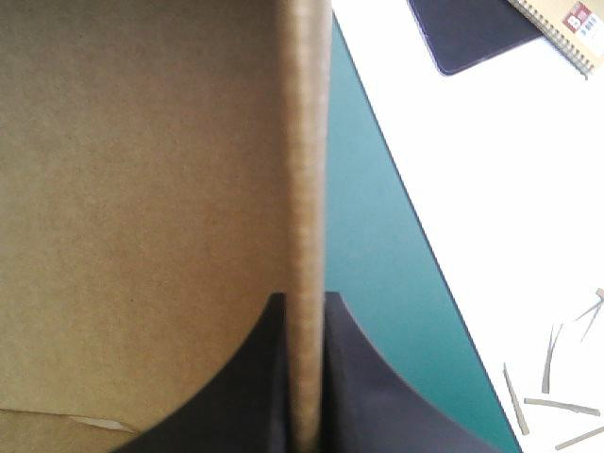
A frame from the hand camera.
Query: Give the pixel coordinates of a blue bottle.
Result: The camera can't see the blue bottle from here.
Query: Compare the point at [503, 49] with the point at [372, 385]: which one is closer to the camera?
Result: Comparing how far the point at [503, 49] and the point at [372, 385] are from the camera, the nearer is the point at [372, 385].
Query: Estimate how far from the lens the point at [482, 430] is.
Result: Relative to the camera, the point at [482, 430] sits at a depth of 30.1 cm.
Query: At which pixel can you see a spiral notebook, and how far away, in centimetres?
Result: [566, 23], 34.7 cm
